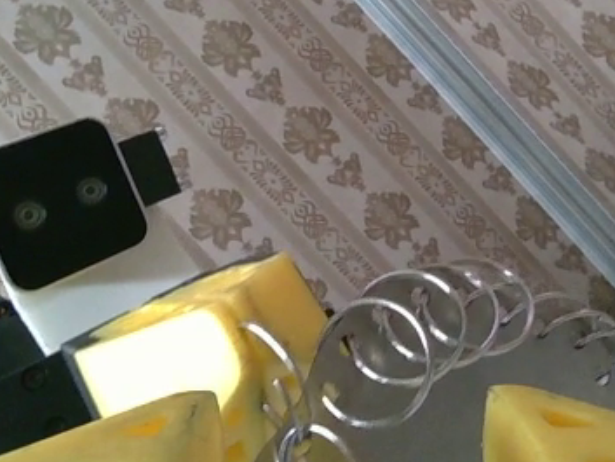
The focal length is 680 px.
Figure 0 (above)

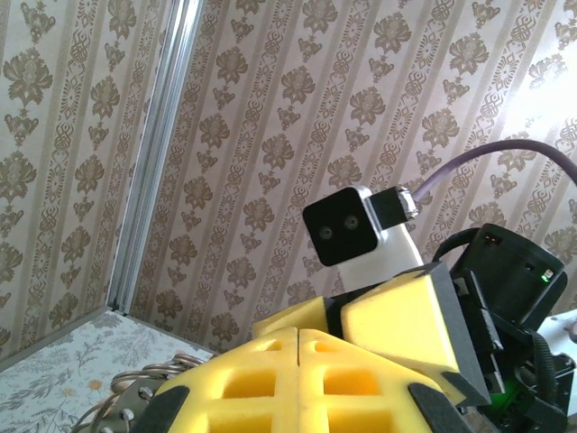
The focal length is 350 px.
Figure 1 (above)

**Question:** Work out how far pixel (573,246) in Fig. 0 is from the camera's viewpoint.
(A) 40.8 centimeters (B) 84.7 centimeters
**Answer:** (B)

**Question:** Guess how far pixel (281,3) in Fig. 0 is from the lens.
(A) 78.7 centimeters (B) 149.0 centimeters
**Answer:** (A)

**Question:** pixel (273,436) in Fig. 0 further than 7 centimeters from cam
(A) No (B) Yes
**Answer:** (B)

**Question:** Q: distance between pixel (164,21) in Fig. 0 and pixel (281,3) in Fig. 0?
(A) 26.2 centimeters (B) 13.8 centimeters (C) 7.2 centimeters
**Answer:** (B)

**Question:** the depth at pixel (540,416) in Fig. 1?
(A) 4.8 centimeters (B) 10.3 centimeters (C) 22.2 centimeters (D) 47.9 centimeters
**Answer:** (C)

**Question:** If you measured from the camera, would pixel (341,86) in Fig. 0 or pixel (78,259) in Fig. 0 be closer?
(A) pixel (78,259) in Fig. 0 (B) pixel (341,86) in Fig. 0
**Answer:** (A)

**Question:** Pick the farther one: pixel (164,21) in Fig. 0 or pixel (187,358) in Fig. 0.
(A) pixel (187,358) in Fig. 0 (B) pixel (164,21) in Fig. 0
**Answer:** (B)

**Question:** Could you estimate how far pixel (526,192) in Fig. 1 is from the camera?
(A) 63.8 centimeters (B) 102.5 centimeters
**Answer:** (A)

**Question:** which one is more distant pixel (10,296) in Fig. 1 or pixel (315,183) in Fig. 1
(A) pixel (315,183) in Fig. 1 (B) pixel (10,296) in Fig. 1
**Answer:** (A)

